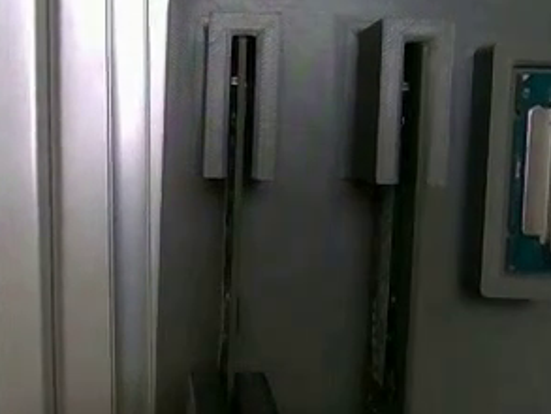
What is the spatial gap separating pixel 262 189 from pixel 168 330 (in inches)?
1.63

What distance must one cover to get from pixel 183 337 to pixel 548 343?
0.09 m

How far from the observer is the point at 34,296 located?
0.598ft

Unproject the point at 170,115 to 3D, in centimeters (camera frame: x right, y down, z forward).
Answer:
(-2.6, -2.2, 17.8)

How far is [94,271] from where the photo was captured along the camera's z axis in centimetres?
18.4

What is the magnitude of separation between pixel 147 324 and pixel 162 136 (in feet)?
0.16

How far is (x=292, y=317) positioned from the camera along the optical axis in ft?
0.60

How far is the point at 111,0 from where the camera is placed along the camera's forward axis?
0.18m

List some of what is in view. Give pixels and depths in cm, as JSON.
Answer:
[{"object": "grey holder", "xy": [313, 290], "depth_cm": 18.3}, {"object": "ram", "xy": [234, 215], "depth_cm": 17.4}]

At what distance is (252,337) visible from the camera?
0.18 m

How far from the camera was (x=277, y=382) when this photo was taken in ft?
0.60

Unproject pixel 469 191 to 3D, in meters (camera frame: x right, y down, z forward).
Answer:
(0.046, -0.004, 0.186)

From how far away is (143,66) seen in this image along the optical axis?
0.596 feet

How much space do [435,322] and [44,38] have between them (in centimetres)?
11.9

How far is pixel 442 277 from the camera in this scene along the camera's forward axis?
0.19m
